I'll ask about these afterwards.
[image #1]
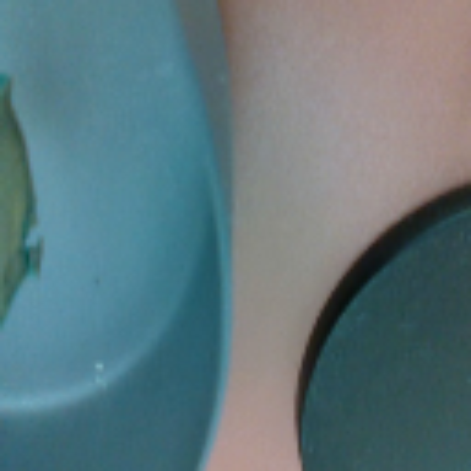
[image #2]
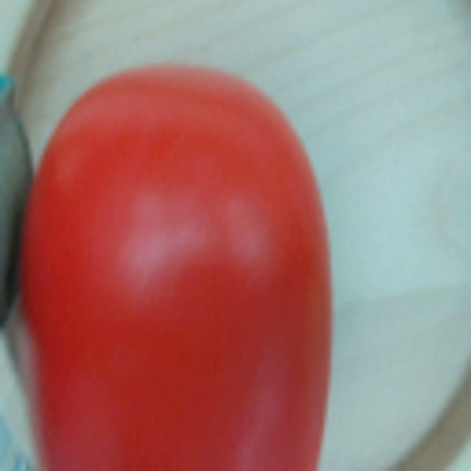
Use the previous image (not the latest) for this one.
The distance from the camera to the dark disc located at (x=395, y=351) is 15.4 centimetres.
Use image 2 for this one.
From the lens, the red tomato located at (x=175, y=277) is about 6.5 centimetres away.
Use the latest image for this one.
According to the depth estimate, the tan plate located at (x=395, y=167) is 9.8 centimetres from the camera.
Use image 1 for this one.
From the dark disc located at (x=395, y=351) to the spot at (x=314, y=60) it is 7.8 centimetres.
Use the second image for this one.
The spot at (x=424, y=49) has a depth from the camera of 9.2 centimetres.
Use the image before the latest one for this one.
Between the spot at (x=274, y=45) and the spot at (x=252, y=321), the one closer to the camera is the spot at (x=274, y=45).
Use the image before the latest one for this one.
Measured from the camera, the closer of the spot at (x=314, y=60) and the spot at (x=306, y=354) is the spot at (x=314, y=60).
